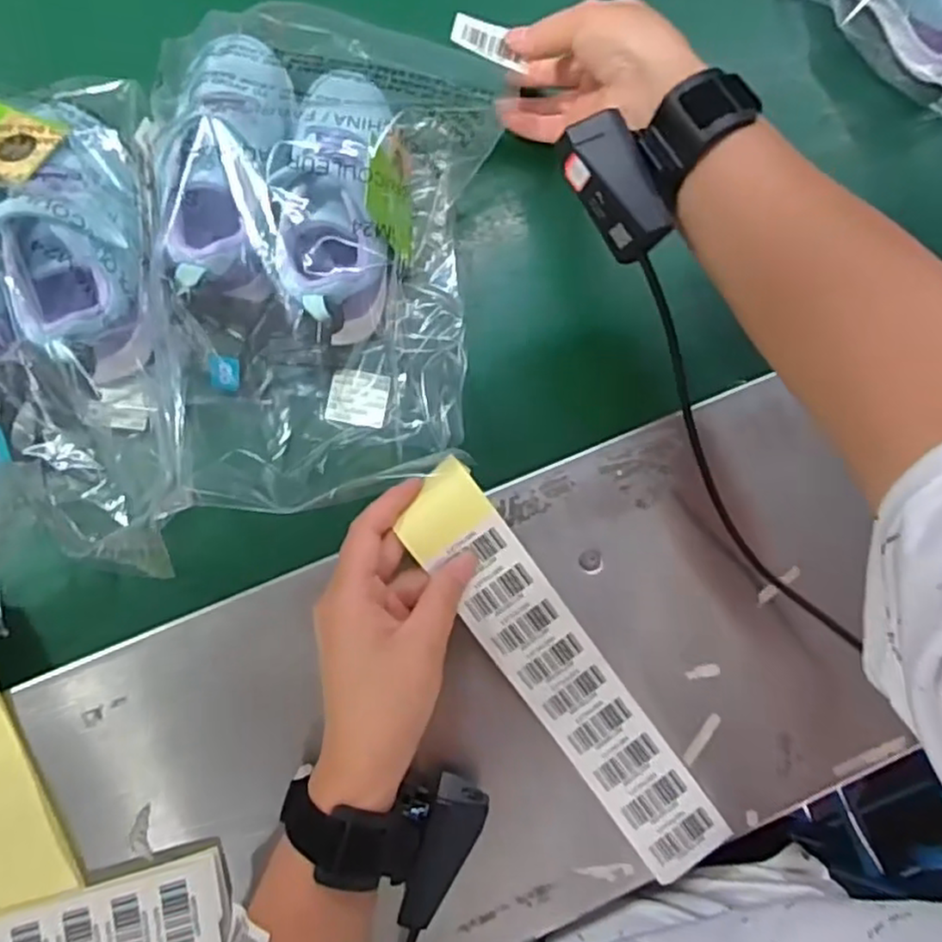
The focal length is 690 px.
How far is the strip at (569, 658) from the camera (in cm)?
39.2
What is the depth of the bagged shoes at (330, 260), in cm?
41.7
